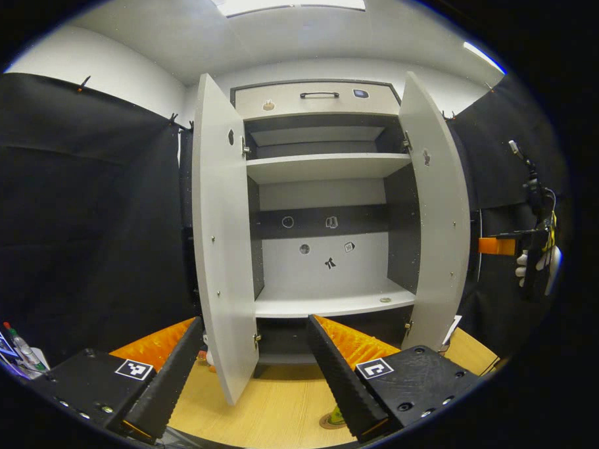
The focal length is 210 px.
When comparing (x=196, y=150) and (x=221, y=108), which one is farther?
(x=221, y=108)

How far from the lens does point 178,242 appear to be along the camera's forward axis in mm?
1019

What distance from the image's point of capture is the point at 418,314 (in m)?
0.470

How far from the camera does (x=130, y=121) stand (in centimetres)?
66.6

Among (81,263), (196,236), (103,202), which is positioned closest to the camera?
(196,236)

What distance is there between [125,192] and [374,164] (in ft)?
3.262

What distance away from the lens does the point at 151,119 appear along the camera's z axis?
2.620 ft

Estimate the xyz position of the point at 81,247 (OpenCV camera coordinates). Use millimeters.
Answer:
(-830, 100, 488)

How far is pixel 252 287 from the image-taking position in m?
0.494

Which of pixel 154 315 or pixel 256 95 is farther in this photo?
pixel 154 315

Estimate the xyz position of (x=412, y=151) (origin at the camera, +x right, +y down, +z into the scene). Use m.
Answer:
(0.320, -0.222, 0.492)

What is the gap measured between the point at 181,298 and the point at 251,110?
1099 mm

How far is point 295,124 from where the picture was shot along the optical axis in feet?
1.901

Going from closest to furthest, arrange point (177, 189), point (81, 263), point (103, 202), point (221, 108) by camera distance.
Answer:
point (221, 108)
point (81, 263)
point (103, 202)
point (177, 189)

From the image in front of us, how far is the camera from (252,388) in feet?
1.667

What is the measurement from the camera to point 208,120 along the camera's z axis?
29.0 cm

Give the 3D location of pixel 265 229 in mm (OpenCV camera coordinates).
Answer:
(-121, 22, 769)

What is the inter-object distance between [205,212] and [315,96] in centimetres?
49.9

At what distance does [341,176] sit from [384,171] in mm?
157

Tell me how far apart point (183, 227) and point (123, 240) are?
1.280 feet

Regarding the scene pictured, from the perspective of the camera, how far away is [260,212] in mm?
764

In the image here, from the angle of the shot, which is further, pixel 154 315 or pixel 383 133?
pixel 154 315

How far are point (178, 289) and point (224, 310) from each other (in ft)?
2.907
